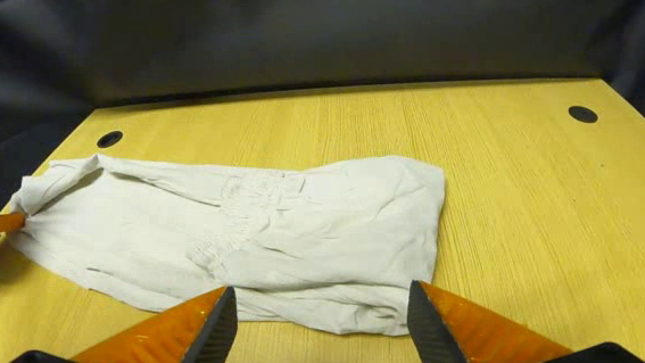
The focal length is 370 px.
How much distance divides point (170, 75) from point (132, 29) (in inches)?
4.92

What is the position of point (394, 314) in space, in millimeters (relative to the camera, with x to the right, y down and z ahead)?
(63, 134, 299)

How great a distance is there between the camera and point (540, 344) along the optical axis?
0.098m

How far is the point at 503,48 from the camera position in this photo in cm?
53.5

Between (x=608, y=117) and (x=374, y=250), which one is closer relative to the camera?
(x=374, y=250)

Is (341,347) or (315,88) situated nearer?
(341,347)

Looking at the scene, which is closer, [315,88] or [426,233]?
[426,233]

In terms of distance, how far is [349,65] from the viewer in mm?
587

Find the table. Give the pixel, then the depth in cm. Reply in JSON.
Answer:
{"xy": [586, 236], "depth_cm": 33.8}

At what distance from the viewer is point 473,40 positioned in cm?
52.9

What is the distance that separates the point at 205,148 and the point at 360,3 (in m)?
0.353

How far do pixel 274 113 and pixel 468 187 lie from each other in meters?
0.350

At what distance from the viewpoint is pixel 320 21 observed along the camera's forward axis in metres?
0.524

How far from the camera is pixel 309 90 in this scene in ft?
2.170

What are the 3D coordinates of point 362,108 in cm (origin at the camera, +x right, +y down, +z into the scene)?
(6.7, -13.6, 59.4)

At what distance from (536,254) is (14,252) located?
0.690 m

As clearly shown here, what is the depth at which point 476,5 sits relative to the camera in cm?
47.9

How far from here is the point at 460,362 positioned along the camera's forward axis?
0.098 m
